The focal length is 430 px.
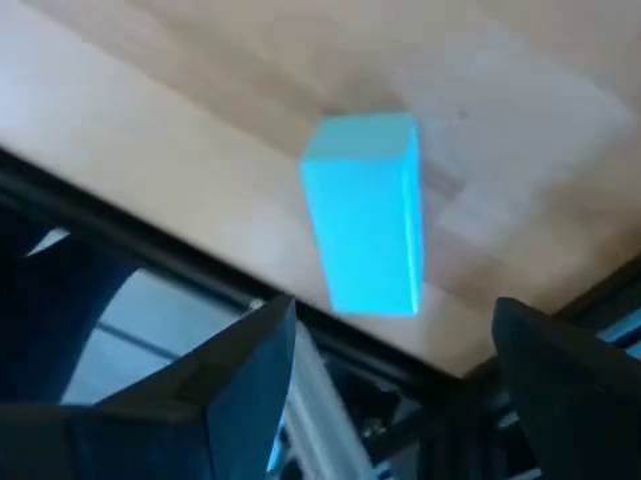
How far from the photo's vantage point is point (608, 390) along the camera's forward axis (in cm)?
6.1

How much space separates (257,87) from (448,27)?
6.4cm

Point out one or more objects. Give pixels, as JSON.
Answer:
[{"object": "mint-green block", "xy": [366, 214]}]

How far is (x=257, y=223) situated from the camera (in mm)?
188

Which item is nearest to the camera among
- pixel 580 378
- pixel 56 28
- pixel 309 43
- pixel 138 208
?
pixel 580 378

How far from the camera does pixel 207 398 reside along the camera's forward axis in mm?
61

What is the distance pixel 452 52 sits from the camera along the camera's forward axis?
0.399 ft

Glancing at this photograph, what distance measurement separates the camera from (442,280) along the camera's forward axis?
7.00 inches

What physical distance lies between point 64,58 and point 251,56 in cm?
7.4

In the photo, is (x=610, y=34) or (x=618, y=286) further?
(x=618, y=286)

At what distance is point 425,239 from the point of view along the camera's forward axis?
16.6 cm

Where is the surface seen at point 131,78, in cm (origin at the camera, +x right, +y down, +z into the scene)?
(-6.7, -5.8, 16.0)

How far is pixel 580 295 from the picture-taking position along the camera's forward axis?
6.32 inches

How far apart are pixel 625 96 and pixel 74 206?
20.9 centimetres

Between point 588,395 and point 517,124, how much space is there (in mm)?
89

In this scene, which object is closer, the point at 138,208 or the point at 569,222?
the point at 569,222

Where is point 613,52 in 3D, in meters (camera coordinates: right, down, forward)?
(0.079, -0.050, 0.109)

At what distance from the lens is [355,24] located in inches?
4.92
